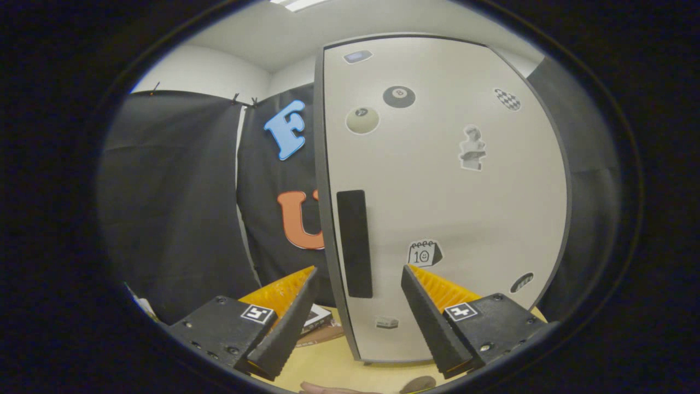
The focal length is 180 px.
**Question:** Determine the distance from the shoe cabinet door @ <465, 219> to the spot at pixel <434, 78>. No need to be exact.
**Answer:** Estimated: 21 cm.

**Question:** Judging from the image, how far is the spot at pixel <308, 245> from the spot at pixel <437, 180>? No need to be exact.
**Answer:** They're about 79 cm apart.

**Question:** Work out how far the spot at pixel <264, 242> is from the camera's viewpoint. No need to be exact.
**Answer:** About 90 cm from the camera.

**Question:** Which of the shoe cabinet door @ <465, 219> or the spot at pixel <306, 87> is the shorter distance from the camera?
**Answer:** Pretty sure it's the shoe cabinet door @ <465, 219>.

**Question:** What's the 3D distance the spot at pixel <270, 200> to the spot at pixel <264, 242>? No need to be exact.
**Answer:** Just about 28 cm.

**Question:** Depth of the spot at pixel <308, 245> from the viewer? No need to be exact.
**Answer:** Depth: 85 cm.

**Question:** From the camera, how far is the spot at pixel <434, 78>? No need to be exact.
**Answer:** That's 16 cm.

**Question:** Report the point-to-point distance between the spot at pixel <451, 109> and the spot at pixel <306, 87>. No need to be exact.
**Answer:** Approximately 97 cm.

